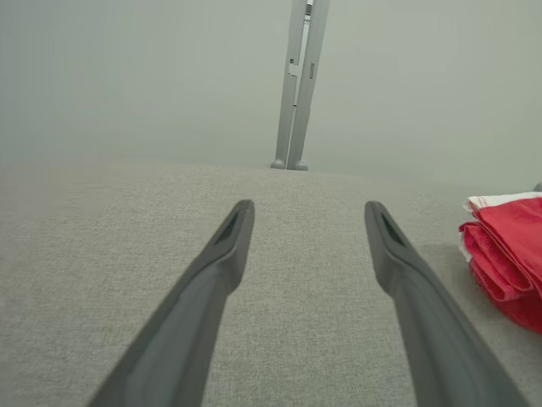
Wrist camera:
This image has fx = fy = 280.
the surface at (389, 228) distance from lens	8.8cm
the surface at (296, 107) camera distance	70.8cm
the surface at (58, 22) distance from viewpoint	57.9cm
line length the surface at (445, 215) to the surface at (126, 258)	38.8cm
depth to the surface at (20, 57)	60.8cm
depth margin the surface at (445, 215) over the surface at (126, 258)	10.7cm
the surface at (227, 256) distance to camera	8.0cm
